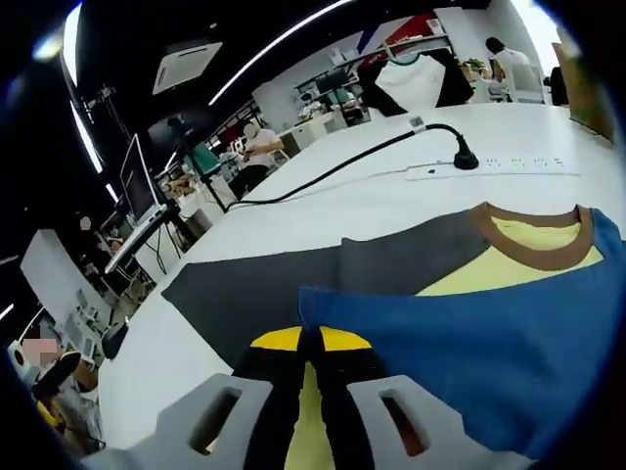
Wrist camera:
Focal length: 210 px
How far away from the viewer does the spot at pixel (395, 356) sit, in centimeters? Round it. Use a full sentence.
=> The spot at pixel (395, 356) lies at roughly 9 cm from the camera.
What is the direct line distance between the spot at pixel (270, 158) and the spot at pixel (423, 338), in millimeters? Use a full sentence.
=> The distance separating the spot at pixel (270, 158) and the spot at pixel (423, 338) is roughly 2408 mm.
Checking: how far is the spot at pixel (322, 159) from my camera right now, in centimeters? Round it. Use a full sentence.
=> The spot at pixel (322, 159) lies at roughly 51 cm from the camera.
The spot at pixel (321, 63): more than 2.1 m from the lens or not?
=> Yes
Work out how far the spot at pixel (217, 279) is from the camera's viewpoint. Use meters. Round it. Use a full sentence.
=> The spot at pixel (217, 279) has a depth from the camera of 0.25 m.
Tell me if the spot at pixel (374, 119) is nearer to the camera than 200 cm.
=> Yes
